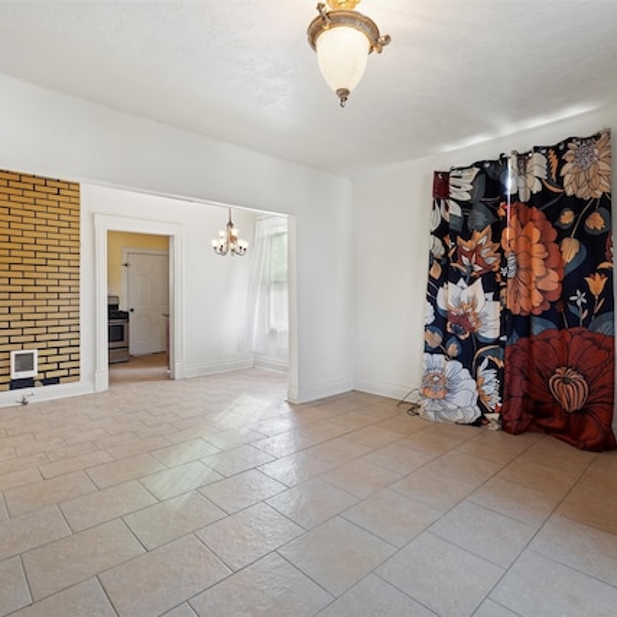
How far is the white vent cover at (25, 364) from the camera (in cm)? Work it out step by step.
Opposite edges: (24, 349), (24, 378)
Real size ≈ 32.7 cm
Apparent size = 378 - 349 = 29 px
Focal length ≈ 390 px
Depth = focal length * real size / apparent size = 390 * 32.7 / 29 = 439.8 cm
